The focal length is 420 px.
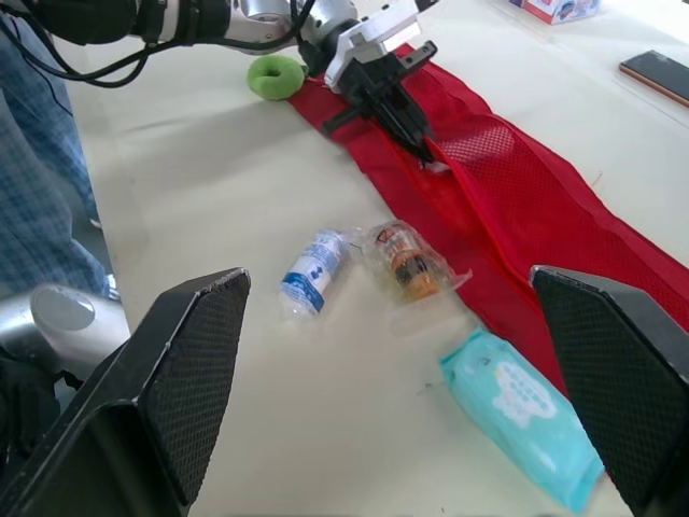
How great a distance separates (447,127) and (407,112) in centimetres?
5.7

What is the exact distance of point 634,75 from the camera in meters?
0.502

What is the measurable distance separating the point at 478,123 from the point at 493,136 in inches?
0.88

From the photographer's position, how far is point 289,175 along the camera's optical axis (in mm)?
383

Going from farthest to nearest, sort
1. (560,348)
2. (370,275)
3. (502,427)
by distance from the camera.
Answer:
1. (370,275)
2. (502,427)
3. (560,348)

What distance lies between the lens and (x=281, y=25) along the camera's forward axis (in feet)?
1.213

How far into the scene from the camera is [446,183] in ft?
1.199

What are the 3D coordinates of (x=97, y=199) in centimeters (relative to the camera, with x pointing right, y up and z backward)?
(-21.4, 5.3, -36.0)

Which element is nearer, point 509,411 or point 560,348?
point 560,348

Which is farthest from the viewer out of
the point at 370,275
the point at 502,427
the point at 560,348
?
the point at 370,275

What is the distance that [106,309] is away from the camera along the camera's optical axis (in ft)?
1.473

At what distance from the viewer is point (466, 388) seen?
0.250 meters

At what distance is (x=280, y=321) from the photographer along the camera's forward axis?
29.2cm

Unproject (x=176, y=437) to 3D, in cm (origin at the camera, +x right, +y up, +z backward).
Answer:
(-2.6, -2.7, -6.4)

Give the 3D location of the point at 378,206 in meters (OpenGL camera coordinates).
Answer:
(0.028, 0.047, -0.363)

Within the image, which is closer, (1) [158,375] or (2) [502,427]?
(1) [158,375]

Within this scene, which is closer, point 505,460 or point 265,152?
point 505,460

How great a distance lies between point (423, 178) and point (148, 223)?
237 mm

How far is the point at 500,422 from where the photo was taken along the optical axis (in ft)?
0.781

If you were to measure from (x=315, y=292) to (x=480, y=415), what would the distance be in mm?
131

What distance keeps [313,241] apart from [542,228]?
0.603 feet

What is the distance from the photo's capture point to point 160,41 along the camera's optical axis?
33.8cm

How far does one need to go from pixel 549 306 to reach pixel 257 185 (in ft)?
1.033
